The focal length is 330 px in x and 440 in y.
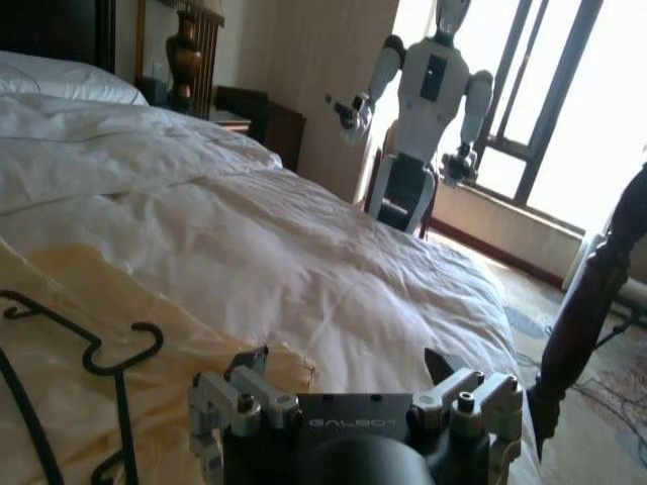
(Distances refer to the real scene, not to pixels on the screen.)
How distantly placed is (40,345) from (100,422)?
0.468 ft

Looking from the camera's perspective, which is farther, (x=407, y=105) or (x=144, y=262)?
(x=407, y=105)

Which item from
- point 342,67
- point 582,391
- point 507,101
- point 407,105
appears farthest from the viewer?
point 507,101

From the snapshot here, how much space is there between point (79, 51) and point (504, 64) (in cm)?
397.0

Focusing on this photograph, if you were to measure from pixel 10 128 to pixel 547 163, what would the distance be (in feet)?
14.57

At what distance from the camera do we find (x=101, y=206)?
0.75 m

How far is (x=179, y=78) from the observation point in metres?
2.06

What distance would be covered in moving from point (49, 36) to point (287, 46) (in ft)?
6.99

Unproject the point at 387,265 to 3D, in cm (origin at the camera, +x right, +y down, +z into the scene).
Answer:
(18.7, 3.6, 102.3)

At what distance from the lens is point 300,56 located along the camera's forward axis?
10.713ft

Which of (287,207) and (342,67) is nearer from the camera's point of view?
(287,207)

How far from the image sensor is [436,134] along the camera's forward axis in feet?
4.99

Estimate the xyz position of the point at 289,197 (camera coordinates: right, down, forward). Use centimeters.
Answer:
(-14.4, -15.0, 125.7)

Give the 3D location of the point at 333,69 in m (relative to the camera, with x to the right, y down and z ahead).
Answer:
(0.056, -1.323, 3.200)

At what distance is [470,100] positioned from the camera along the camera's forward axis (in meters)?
1.49

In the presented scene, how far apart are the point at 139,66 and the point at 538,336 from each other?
3.16 meters

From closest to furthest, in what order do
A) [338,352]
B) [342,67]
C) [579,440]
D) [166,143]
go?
[338,352]
[166,143]
[579,440]
[342,67]

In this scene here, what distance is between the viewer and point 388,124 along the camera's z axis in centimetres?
351.4

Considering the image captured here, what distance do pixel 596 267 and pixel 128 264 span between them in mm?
1133

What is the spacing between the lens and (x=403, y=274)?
100.8cm

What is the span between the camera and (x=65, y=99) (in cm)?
108.7

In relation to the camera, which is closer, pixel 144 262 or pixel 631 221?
pixel 144 262

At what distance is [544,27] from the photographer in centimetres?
356.0
